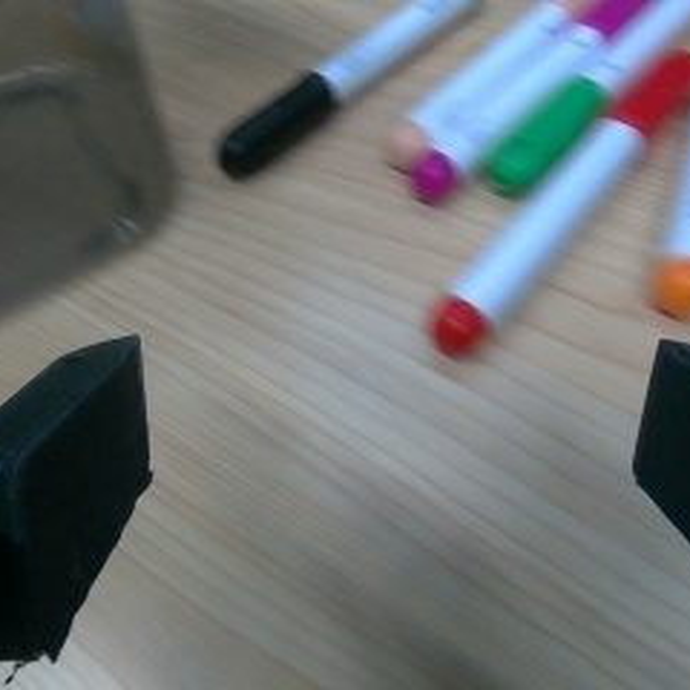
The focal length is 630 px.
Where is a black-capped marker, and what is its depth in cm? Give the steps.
Pixel: (291, 107)
Endpoints: (331, 59), (359, 96)
Size in pixels = √((359 - 331)² + (96 - 59)²) = 46 px
Real size ≈ 1.6 cm
Distance from the camera = focal length × real size / size in pixels = 630 × 1.6 / 46 = 21.9 cm
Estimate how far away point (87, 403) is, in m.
0.074
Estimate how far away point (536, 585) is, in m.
0.129
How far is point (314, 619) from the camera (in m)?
0.131
